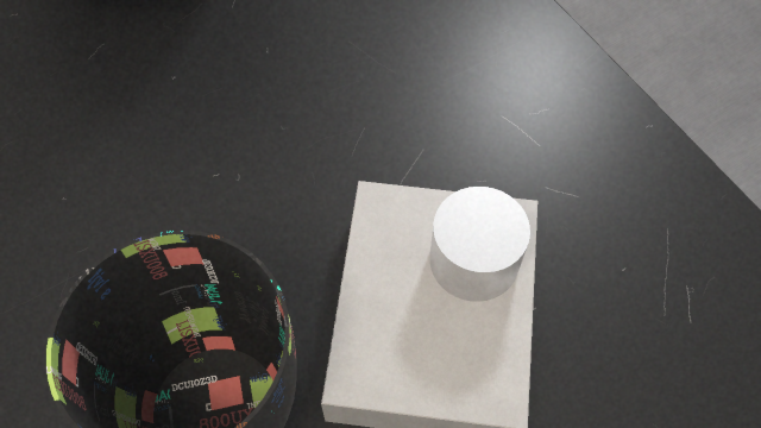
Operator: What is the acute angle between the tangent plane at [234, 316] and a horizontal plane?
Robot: 77 degrees
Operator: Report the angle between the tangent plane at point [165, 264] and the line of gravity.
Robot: 1 degree
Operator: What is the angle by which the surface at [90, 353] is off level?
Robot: 86 degrees
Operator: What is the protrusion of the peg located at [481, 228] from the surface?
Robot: 0.033 m
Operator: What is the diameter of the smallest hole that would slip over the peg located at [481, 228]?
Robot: 0.043 m
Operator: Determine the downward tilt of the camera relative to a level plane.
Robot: 62 degrees
